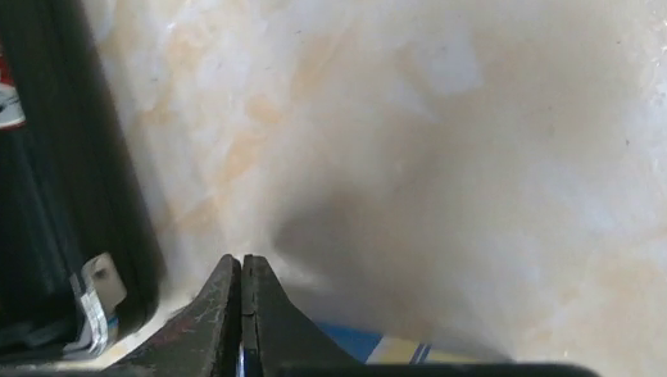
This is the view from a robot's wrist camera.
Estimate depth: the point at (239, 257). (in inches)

6.4 inches

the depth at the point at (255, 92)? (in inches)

6.0 inches

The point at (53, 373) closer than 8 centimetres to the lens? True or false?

true

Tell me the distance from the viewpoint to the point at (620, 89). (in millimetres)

123 millimetres

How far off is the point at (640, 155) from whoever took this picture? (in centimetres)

12.4 centimetres

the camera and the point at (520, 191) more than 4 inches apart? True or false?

true

